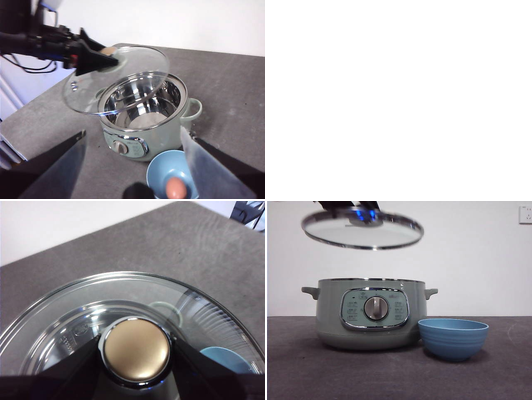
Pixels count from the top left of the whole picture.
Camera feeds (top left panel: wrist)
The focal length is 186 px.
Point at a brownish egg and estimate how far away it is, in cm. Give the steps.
Pixel: (177, 187)
Opposite edges: (165, 187), (185, 187)
Span in the image = 185 - 165 = 20 px
Physical span ~ 4.2 cm
Distance from the camera = focal length * physical span / span in the image = 186 * 4.2 / 20 = 39.1 cm
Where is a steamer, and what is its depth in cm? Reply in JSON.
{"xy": [163, 132], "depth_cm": 40.4}
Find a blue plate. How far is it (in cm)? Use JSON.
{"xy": [159, 176], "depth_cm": 42.7}
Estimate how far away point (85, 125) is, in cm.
64.3
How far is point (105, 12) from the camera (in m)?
1.060
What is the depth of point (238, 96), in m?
0.587
